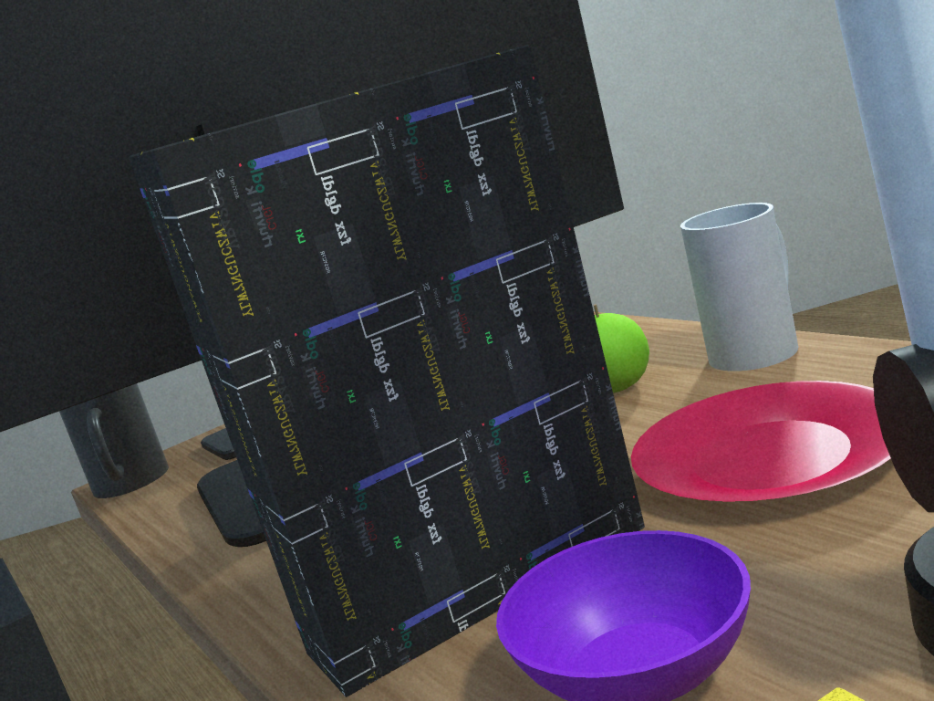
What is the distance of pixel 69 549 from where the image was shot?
293.5cm

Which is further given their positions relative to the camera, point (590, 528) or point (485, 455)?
point (590, 528)

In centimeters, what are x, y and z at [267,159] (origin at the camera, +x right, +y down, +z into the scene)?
(-8.7, -8.3, 42.9)

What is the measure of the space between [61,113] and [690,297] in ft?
8.89

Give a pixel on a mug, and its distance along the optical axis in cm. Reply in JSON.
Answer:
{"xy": [116, 443], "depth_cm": 84.9}

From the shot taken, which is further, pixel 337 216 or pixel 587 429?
pixel 587 429

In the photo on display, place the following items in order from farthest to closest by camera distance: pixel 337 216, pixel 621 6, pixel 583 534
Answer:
pixel 621 6 → pixel 583 534 → pixel 337 216

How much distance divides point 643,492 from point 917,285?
0.891 feet

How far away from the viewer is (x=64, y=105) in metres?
0.66

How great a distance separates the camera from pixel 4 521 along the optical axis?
3.17 meters

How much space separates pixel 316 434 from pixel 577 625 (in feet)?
0.50

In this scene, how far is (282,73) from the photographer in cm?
71.7

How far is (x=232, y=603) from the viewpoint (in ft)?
1.99

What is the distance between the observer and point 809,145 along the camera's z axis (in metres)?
3.09

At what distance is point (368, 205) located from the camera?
17.91 inches

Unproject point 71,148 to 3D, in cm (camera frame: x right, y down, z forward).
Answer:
(-26.9, -13.7, 66.8)

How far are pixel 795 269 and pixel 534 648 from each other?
295.9 centimetres

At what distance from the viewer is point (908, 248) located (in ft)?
1.18
